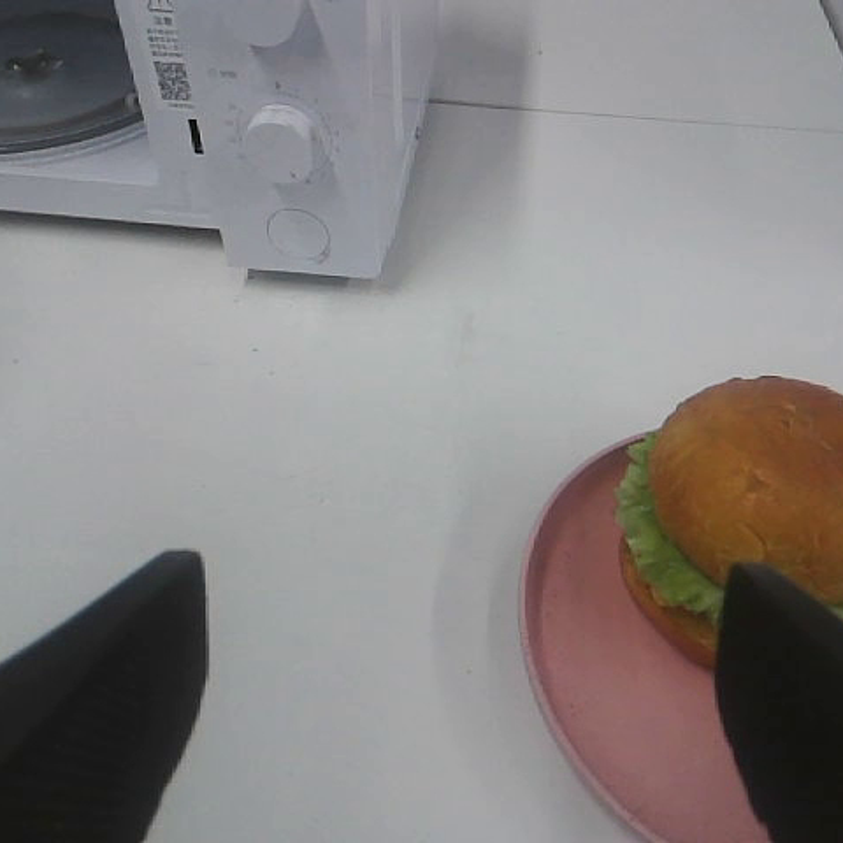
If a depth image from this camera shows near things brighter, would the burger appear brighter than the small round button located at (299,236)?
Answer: Yes.
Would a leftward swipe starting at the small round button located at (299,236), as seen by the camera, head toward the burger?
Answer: No.
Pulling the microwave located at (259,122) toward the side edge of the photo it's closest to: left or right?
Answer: Left.
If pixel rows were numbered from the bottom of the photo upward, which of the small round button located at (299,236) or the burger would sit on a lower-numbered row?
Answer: The burger.
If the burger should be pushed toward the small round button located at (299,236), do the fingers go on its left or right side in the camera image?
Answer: Right.
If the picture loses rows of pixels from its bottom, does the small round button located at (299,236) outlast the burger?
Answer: Yes.
